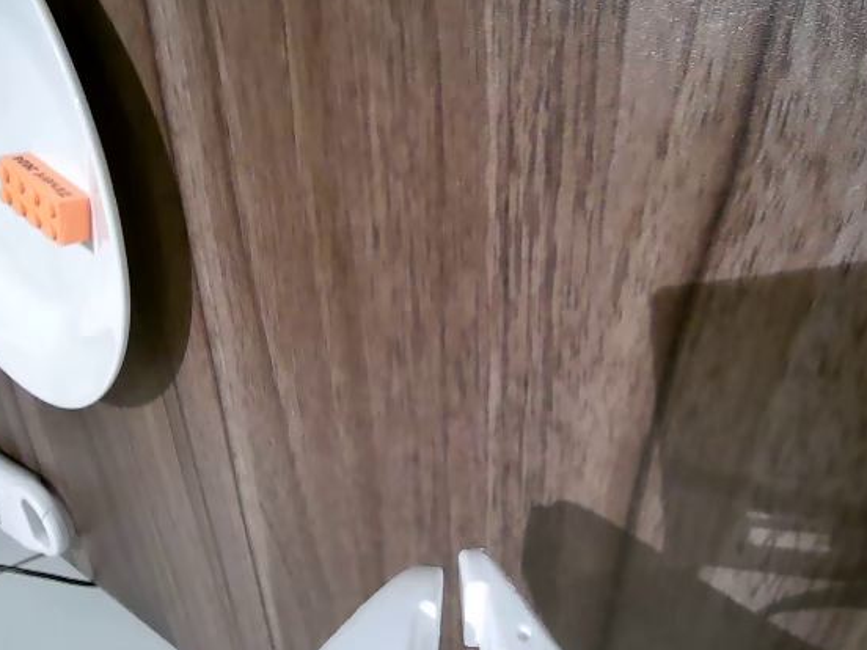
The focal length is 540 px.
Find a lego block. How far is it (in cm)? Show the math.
Location: (41, 195)
Edges: (27, 221), (61, 176)
Size in pixels = sqrt((61 - 27)^2 + (221 - 176)^2) = 56 px
Actual size: about 2.0 cm
Depth = focal length * actual size / size in pixels = 540 * 2.0 / 56 = 19.3 cm
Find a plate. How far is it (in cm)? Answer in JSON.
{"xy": [44, 305], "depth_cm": 25.1}
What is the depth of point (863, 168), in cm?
7.9
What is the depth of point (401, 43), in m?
0.11
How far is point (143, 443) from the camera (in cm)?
26.0
